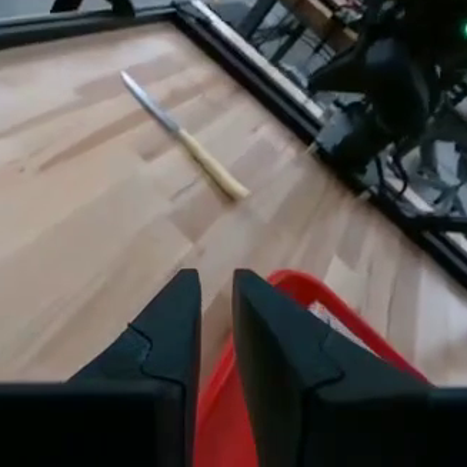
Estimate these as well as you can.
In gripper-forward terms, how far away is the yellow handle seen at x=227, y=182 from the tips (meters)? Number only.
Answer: 0.402
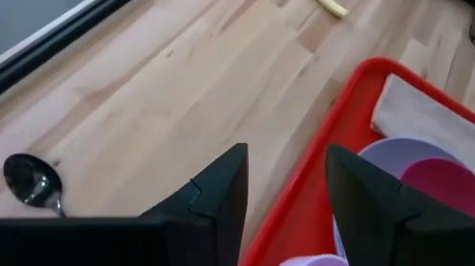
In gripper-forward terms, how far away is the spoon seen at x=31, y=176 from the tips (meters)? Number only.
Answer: 0.178
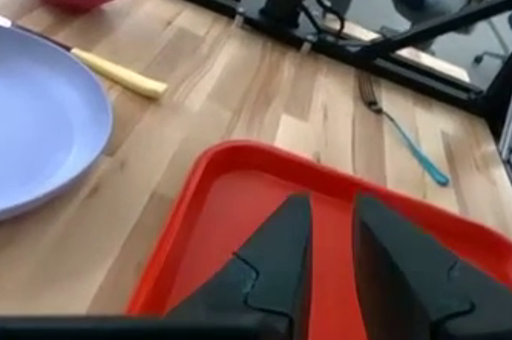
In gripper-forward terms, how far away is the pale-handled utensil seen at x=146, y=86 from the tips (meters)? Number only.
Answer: 0.404
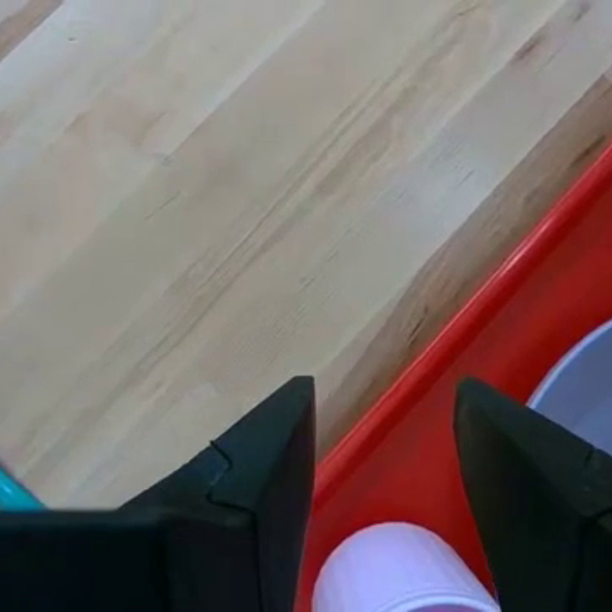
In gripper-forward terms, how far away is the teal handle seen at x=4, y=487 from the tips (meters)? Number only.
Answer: 0.128
